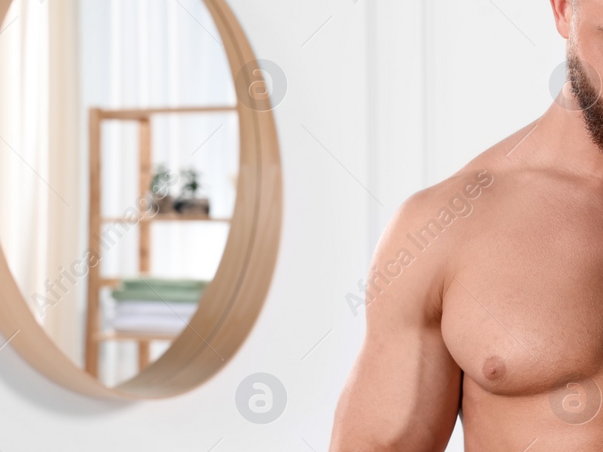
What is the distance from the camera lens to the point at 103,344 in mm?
1907

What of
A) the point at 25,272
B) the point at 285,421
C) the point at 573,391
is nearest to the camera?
the point at 573,391

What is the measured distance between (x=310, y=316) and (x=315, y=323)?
18 mm

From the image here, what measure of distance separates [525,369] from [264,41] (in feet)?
3.82

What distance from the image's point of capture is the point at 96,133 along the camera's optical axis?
191cm

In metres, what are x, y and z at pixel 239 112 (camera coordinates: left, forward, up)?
(0.11, 2.09, 0.21)

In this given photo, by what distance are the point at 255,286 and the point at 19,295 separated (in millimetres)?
494

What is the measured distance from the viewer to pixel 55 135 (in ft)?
6.07

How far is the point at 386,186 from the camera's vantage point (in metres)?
2.30

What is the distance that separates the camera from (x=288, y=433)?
216cm

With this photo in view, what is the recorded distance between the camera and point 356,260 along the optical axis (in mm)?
2262

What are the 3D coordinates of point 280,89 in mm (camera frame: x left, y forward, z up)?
(39, 2136, 262)

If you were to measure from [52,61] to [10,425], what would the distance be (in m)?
0.59

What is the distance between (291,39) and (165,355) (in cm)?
65

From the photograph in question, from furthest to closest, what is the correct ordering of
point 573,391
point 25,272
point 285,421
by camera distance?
point 285,421
point 25,272
point 573,391

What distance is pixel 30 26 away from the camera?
179 centimetres

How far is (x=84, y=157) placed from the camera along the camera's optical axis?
1894 millimetres

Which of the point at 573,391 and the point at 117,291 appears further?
the point at 117,291

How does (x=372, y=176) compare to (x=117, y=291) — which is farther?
(x=372, y=176)

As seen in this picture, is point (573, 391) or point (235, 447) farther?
point (235, 447)

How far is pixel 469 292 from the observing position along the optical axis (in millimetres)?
1149

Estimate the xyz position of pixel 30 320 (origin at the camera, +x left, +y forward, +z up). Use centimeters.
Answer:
(42, 177, -15)

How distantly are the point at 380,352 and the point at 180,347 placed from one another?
0.90m
